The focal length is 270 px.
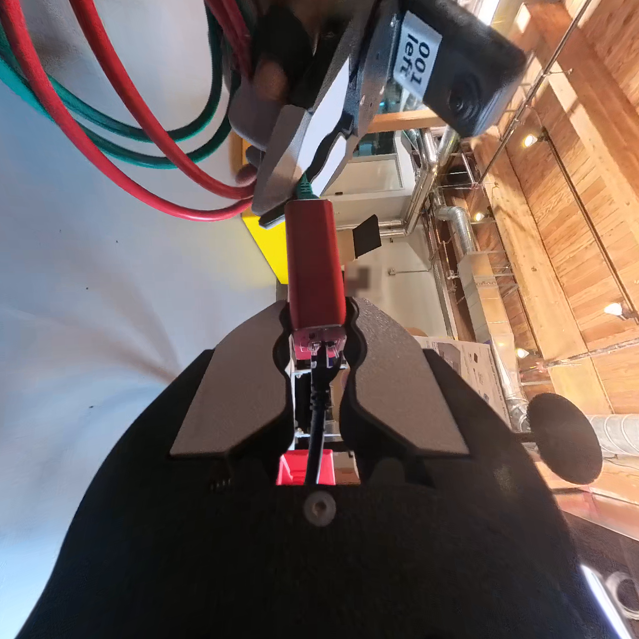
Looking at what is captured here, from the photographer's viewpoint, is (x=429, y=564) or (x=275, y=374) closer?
(x=429, y=564)

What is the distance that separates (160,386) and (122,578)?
0.150 m

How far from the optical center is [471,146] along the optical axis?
4.019 m

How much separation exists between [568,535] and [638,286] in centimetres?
350.9

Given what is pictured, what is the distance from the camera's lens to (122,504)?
5.3cm

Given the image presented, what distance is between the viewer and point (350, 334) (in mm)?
103

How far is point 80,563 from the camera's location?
4.6 centimetres

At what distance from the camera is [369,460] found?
7.4cm

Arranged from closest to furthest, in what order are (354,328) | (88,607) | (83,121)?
(88,607) < (354,328) < (83,121)

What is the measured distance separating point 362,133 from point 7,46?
18.3cm

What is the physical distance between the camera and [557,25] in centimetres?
269.1

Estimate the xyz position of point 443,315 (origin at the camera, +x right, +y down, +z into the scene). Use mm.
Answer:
(2300, -78, 4974)

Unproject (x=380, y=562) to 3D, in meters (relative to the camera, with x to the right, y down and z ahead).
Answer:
(0.010, 0.039, 0.043)

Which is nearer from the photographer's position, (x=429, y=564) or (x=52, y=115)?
(x=429, y=564)

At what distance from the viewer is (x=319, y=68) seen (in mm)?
131

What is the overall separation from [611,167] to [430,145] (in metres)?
2.636

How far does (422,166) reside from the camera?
4406mm

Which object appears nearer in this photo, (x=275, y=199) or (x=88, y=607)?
(x=88, y=607)

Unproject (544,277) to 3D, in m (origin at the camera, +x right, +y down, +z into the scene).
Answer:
(2.600, -0.485, 3.106)

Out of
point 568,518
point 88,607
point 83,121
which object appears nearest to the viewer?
point 88,607

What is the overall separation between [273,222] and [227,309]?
0.504 feet

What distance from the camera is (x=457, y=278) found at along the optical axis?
416.6cm
